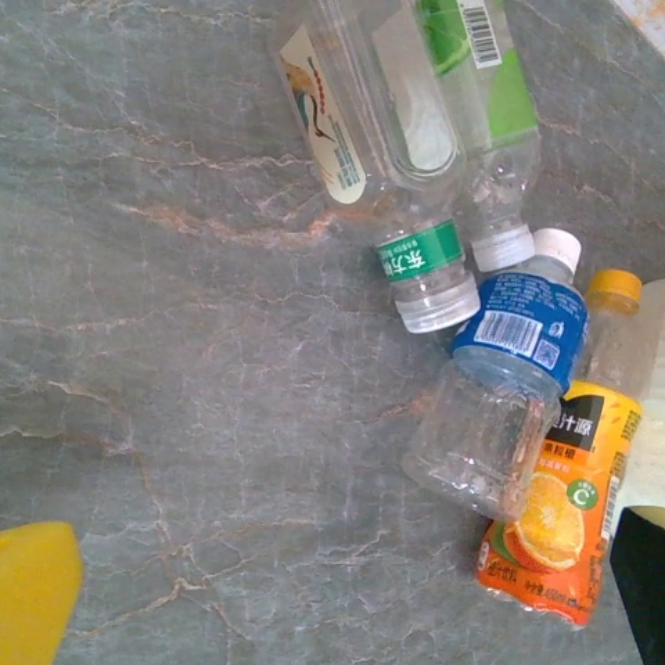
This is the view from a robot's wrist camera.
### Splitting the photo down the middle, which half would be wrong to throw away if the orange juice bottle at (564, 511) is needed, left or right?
Right

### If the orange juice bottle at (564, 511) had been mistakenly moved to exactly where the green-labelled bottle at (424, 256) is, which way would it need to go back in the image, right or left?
Right

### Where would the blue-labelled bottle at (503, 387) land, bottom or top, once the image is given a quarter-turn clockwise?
Bottom

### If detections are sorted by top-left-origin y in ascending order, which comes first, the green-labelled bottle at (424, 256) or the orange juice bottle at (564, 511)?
The green-labelled bottle

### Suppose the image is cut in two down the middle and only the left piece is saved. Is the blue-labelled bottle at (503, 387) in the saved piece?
No

